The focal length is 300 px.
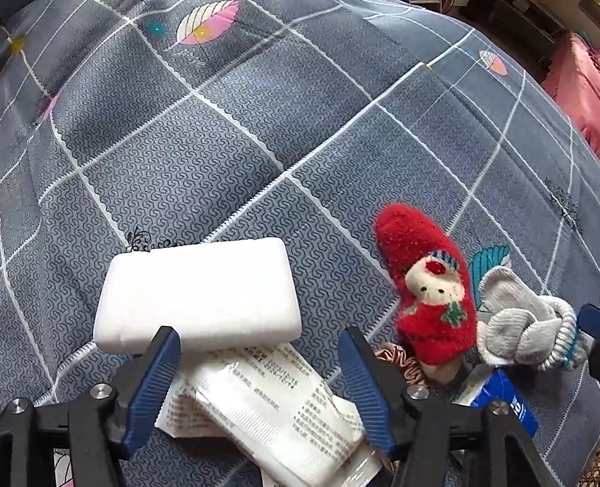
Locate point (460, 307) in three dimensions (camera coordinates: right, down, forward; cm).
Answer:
(8.5, 3.3, 14.1)

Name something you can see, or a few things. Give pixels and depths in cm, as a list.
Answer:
- white sponge block [195, 294]: 12.9 cm
- grey checked quilt [176, 142]: 18.8 cm
- white printed packet [265, 407]: 11.5 cm

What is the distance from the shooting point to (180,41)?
206 mm

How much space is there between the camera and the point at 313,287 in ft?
0.559

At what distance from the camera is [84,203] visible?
16.0cm

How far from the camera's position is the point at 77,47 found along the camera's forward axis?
18.8cm

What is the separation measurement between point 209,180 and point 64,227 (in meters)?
0.101

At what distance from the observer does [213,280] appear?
134mm

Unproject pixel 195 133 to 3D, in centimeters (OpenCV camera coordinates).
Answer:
(-7.1, -7.7, 19.1)

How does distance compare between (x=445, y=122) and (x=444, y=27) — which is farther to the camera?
(x=444, y=27)

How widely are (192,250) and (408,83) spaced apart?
23.0 centimetres

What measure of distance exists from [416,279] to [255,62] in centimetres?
20.1

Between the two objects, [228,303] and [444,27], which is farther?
[444,27]

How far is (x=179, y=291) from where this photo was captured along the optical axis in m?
0.129

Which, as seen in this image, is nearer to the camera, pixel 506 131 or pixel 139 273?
pixel 139 273

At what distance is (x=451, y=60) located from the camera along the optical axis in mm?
278

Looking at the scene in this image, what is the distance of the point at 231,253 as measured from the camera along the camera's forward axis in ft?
0.476

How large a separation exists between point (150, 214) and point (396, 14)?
0.405m
